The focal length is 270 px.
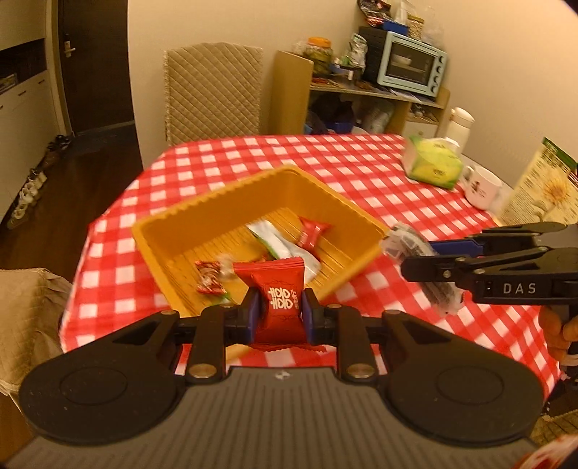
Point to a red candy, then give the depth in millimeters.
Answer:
[313, 233], 366 millimeters

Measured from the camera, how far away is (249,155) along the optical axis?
0.580 meters

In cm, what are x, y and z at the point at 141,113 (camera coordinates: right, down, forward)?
(-71.8, -58.5, 115.1)

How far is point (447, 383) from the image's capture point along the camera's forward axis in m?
0.049

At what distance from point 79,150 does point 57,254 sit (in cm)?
142.2

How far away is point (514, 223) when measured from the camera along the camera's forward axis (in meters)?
0.468

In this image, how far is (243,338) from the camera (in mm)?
100

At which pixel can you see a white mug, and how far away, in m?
(482, 187), 0.510 m

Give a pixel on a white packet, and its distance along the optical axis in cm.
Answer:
(285, 241), 36.2 cm

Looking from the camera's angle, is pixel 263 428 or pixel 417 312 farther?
pixel 417 312

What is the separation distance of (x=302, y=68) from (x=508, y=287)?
1.098m

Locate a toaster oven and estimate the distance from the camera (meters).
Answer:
(410,68), 1.137 meters

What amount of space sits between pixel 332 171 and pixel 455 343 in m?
0.532

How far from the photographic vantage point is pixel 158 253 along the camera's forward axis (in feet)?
1.064

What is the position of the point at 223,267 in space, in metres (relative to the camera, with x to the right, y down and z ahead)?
(-0.076, 0.049, 0.337)

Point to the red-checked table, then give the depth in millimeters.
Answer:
(343, 158), 622 millimeters

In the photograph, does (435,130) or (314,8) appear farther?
(435,130)

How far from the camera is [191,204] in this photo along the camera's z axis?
0.345 m

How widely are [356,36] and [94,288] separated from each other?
1496 mm

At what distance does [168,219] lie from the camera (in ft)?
1.078

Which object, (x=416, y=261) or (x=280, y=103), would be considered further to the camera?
(x=280, y=103)

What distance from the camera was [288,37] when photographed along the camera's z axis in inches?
43.61

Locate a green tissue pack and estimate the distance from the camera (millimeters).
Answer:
(431,163), 549 millimeters
